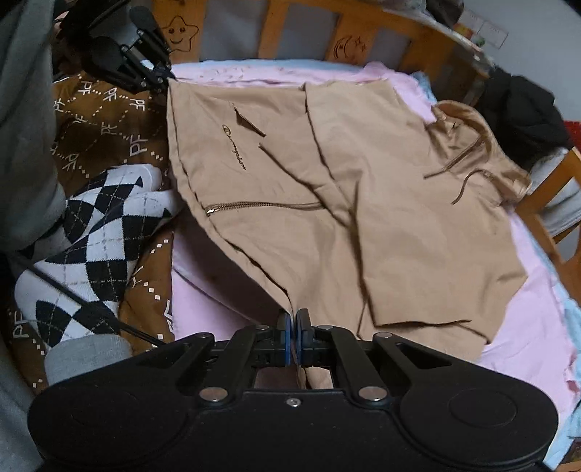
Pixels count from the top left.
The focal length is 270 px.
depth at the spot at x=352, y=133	39cm.
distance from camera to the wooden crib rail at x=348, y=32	54cm.
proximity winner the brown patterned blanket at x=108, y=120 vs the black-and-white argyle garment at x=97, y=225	The black-and-white argyle garment.
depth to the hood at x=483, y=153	44cm.
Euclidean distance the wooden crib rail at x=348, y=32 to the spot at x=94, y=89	61cm.
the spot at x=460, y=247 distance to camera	34cm.
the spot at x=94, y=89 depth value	30cm.
